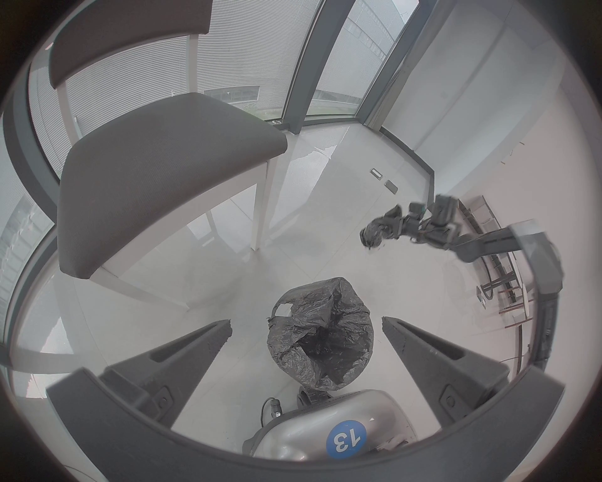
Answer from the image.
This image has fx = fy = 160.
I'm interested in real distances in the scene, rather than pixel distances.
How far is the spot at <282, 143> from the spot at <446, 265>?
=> roughly 1.466 meters
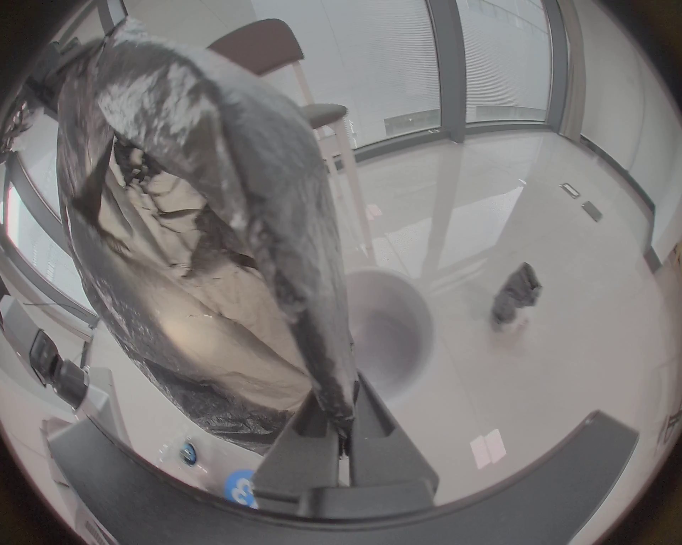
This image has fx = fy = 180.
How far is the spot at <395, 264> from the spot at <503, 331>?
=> roughly 0.378 meters
